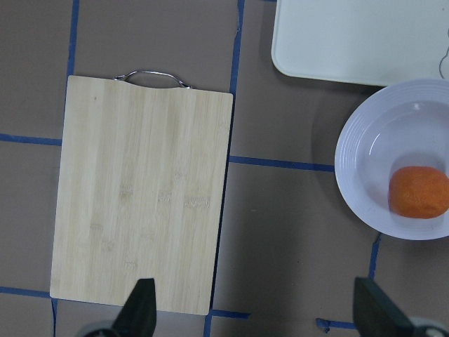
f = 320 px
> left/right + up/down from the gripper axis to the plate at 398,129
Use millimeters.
It's 239 millimeters right and 82 millimeters up.
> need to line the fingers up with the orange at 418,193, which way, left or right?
Should be right.
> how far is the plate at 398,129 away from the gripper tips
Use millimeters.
Something like 411 millimeters.
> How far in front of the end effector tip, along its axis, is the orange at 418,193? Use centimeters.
I'd say 27.8 centimeters.
